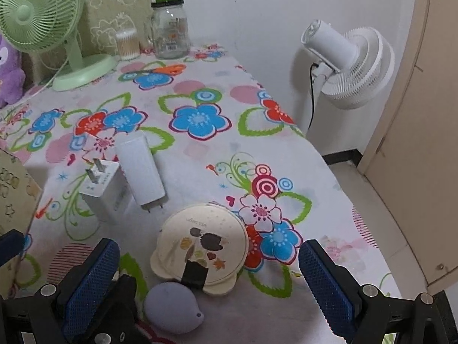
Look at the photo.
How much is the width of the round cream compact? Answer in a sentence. The true width of the round cream compact is 0.073 metres.
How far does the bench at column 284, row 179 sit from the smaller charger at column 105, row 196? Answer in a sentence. The Euclidean distance from the smaller charger at column 105, row 196 to the bench measures 0.173 metres.
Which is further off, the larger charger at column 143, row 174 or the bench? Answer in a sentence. Of the larger charger at column 143, row 174 and the bench, the more remote from the camera is the bench.
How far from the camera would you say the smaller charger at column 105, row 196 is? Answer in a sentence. Measured from the camera, the smaller charger at column 105, row 196 is 0.176 metres away.
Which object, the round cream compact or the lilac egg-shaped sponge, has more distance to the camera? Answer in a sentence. For the round cream compact versus the lilac egg-shaped sponge, the deeper object is the round cream compact.
